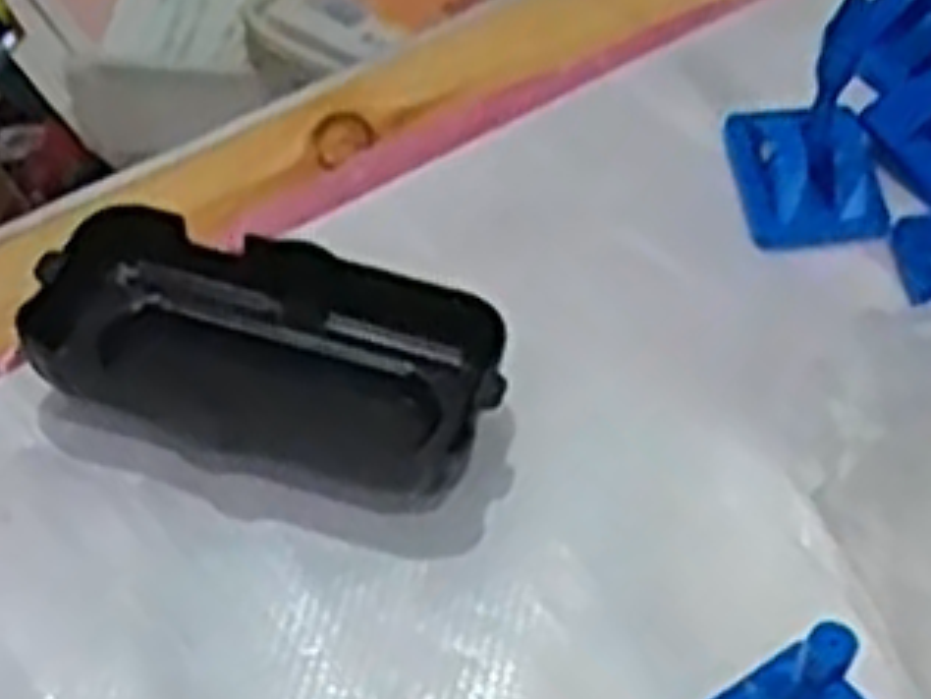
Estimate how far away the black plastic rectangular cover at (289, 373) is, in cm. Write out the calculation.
Edge pixels: (38, 264), (499, 407)
Actual size ≈ 11.5 cm
Apparent size = √((499 − 38)² + (407 − 264)²) = 483 px
Focal length ≈ 1770 px
Depth = focal length × actual size ÷ apparent size = 1770 × 11.5 ÷ 483 = 42.1 cm
